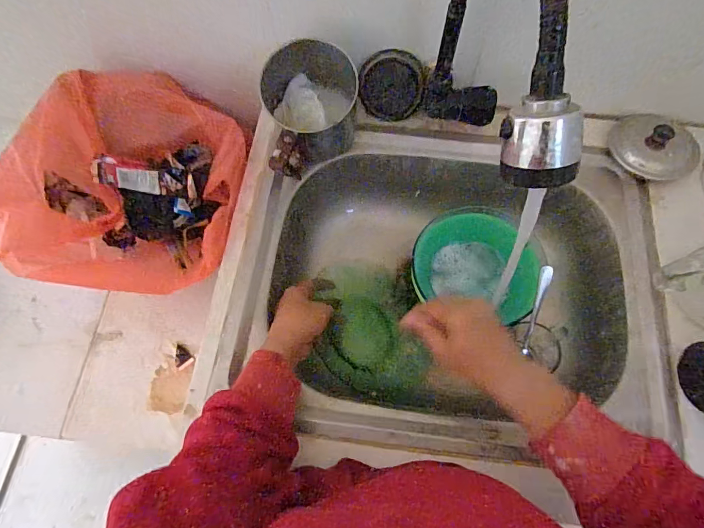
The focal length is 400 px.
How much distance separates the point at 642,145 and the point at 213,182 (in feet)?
1.812

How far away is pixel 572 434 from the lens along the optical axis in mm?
309

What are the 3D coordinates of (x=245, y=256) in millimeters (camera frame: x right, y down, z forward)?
(-128, -10, 495)

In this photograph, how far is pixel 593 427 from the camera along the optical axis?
30.7 centimetres

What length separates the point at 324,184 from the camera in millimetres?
556

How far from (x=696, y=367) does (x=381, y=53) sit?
19.87 inches

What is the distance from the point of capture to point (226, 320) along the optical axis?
1.530ft

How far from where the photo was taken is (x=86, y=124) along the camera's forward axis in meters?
0.503

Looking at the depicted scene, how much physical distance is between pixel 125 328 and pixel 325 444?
37.6 cm

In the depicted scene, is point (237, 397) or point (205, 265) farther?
point (205, 265)

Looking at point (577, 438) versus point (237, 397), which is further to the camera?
point (237, 397)

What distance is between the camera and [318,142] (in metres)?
0.523

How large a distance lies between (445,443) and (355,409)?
9.9 centimetres

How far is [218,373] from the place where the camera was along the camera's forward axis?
449 mm

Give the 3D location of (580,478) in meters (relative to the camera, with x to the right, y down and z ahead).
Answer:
(0.176, 0.165, 0.303)

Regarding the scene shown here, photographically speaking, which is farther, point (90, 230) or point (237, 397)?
point (90, 230)

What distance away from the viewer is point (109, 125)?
1.721 ft

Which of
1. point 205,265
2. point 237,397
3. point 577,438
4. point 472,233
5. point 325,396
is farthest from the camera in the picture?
point 472,233

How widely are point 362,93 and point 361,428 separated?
0.406 meters

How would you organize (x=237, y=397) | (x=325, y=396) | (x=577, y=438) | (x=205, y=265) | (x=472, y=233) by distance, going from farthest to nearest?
1. (x=472, y=233)
2. (x=205, y=265)
3. (x=325, y=396)
4. (x=237, y=397)
5. (x=577, y=438)

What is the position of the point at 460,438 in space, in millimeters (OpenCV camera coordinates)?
(111, 177, 407)

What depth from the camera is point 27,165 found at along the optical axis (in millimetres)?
477

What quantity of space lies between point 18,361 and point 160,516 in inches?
20.10
